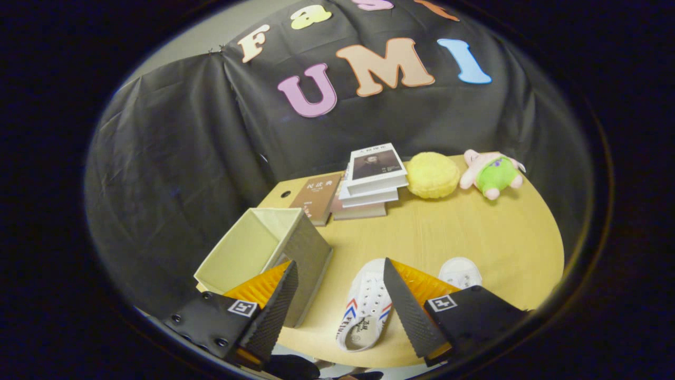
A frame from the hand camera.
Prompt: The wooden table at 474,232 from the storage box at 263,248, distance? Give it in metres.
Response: 0.568

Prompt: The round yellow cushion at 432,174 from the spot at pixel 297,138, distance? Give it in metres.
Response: 0.778

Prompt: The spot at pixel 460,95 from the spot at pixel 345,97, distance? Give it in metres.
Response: 0.550

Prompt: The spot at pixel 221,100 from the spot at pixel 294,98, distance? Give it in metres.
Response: 0.529

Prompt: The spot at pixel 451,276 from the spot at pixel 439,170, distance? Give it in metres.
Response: 0.327

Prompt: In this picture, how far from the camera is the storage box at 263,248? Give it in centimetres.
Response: 44.8

